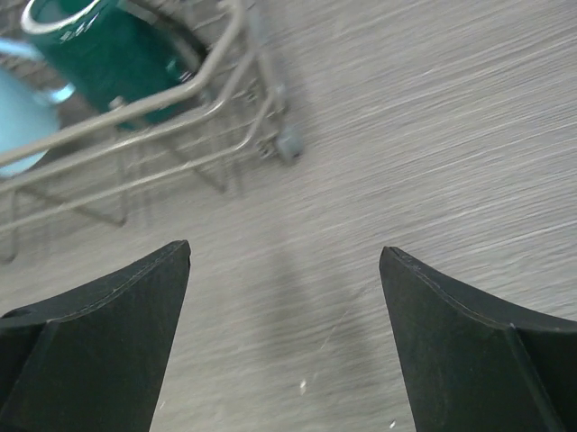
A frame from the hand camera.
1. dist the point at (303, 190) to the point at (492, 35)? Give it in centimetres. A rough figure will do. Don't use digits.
Twenty centimetres.
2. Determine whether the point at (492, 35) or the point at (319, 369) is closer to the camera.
The point at (319, 369).
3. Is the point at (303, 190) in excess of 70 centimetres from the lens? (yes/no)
No.
